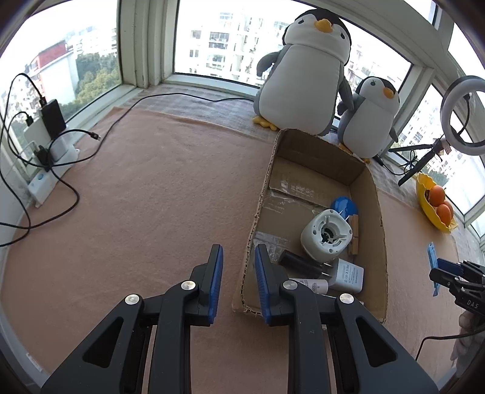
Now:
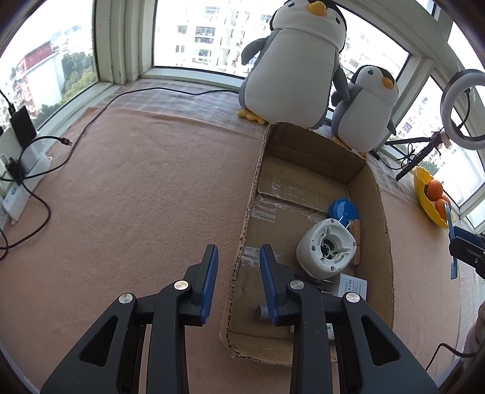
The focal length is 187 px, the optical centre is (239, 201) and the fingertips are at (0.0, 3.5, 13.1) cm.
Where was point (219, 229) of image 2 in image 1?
[235, 216]
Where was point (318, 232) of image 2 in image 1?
[319, 220]
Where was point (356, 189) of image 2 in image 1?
[357, 190]
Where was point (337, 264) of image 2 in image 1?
[335, 247]
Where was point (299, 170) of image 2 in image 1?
[305, 171]
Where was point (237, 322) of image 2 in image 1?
[248, 295]
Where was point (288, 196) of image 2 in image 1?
[295, 192]
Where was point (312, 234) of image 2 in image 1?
[313, 221]
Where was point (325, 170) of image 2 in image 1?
[329, 172]
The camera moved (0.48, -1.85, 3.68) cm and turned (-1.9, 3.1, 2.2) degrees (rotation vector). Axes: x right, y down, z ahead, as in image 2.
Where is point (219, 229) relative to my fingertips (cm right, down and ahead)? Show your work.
Same point in image 1: (235, 216)
Lens distortion: small
With the camera's turn undone = (235, 216) rotated by (1.9, -3.1, -2.2) degrees = (225, 210)
Shift in y = 210 − 229 = -19 px
Pixels from centre = 210 − 201 = 9 px
Depth = (focal length × move down − pixels from centre × move ahead) / shift = (187 × (-1.85) − 9 × 3.68) / (-19) = (-345.95 − 33.12) / (-19) = -379.07 / (-19) = 20.0 cm
Right of the camera = (x − centre x) × depth / focal length = (219 − 239) × 20.0 / 187 = -2.1 cm
Down from the camera = (y − centre y) × depth / focal length = (229 − 201) × 20.0 / 187 = 3.0 cm
From the fingertips = (right, down, depth) − fingertips = (-2.1, 3.0, 20.0) − (0.0, 3.5, 13.1) = (-2.1, -0.5, 6.9) cm
Would the fingertips close on that exact spot? no
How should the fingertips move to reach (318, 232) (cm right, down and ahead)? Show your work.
Same point in image 1: (319, 220)
Lens distortion: too large to triangulate
Depth by eye ≈ 16.3 cm
Right of the camera ≈ 7.5 cm
Down from the camera ≈ 2.9 cm
From the fingertips = (right, down, depth) − fingertips = (7.5, 2.9, 16.3) − (0.0, 3.5, 13.1) = (7.5, -0.6, 3.2) cm
Would the fingertips close on that exact spot? no
